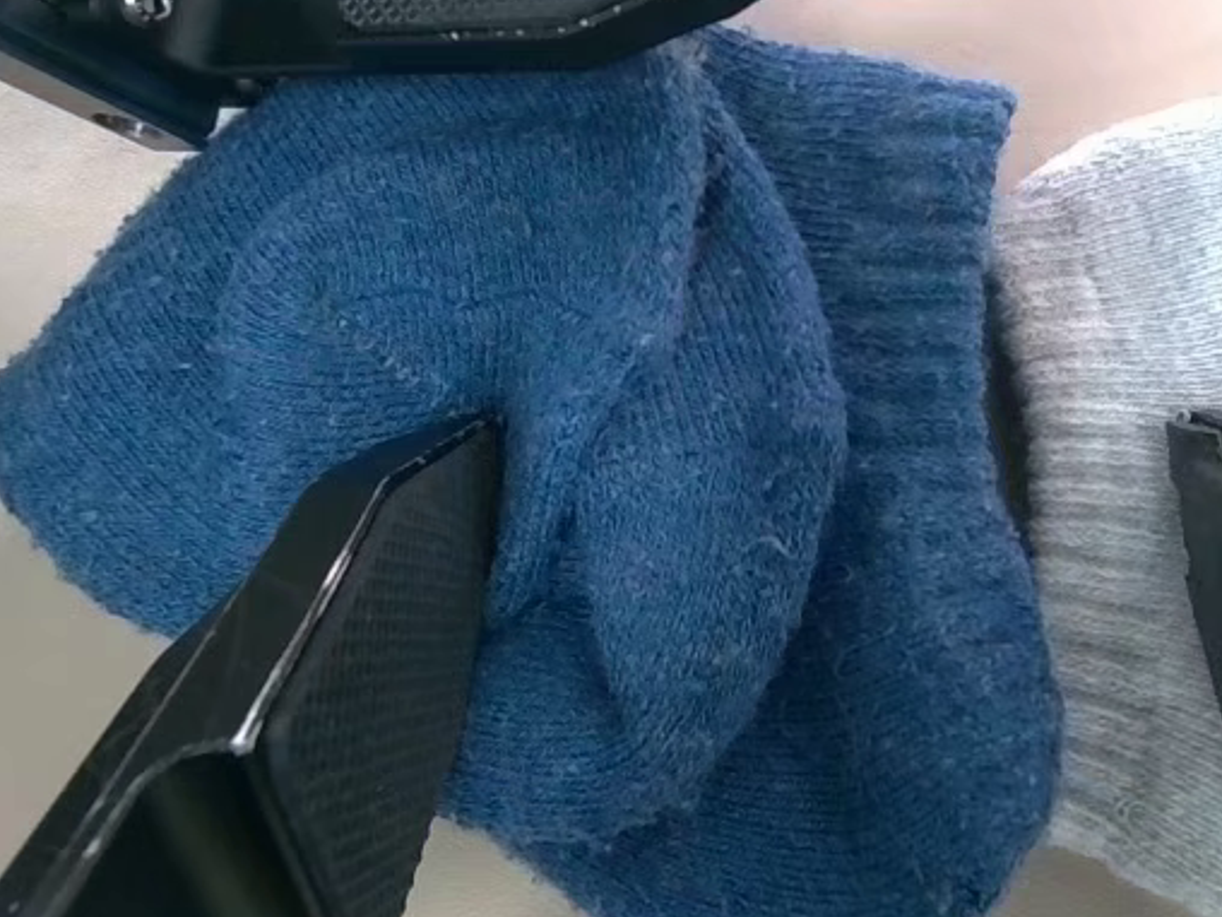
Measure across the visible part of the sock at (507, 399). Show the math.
True size: about 7.8 cm
Endpoints: (484, 78), (543, 870)
Apparent size = sqrt((543 - 484)^2 + (870 - 78)^2) = 794 px
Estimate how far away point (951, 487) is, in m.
0.098
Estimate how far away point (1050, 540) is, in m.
0.100
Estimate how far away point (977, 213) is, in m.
0.105
